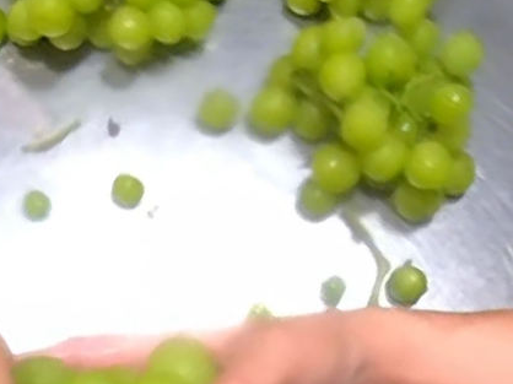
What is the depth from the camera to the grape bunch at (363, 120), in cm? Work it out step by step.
Edges: (246, 117), (472, 117)
Actual size parallel to the image plane ~ 13.8 cm
Size in pixels = 472 - 246 = 226 px
Focal length ~ 830 px
Depth = focal length * actual size / size in pixels = 830 * 13.8 / 226 = 50.7 cm
